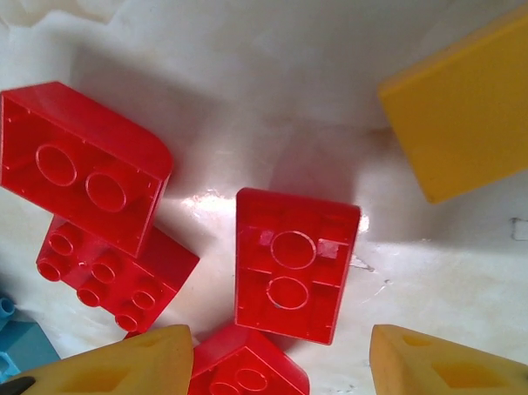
[request] To point the jaws dead-on at the orange-yellow brick at (471, 110), how much should they move horizontally and vertically in the tool frame? Answer in cm.
[reply] To center the orange-yellow brick at (471, 110) on the tool axis, the gripper moves 4.2 cm right and 6.0 cm up.
[request] To center the gripper on the red lego at (74, 157), go left or right?
[reply] Horizontally, the red lego at (74, 157) is offset from the gripper to the left.
[request] tcp to the red lego at (74, 157) along the approach axis, how far
Answer in cm.
[reply] The approach-axis offset between the TCP and the red lego at (74, 157) is 2.4 cm.
[request] how far in front of the tool tip is the orange-yellow brick at (471, 110), along the approach
Answer in cm.
[reply] The along-axis distance from the fingertips to the orange-yellow brick at (471, 110) works out to 0.8 cm.
